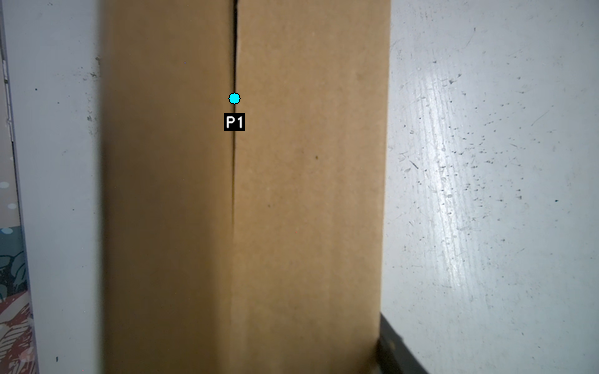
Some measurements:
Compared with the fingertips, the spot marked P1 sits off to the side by 2 cm left.
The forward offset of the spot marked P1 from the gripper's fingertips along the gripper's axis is 1 cm.
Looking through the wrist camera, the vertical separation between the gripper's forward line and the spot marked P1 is 8 cm up.
